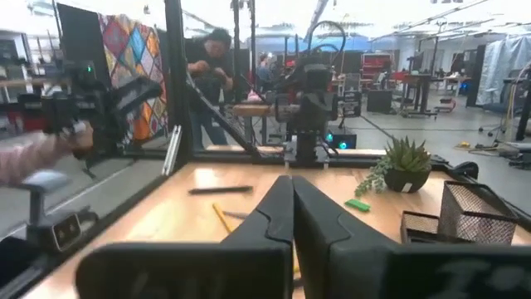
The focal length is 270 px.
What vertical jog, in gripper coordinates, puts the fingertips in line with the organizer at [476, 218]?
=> Down: 5.1 inches.
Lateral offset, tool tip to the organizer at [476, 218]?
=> Right: 9.3 inches.
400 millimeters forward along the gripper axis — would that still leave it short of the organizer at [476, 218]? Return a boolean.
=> False
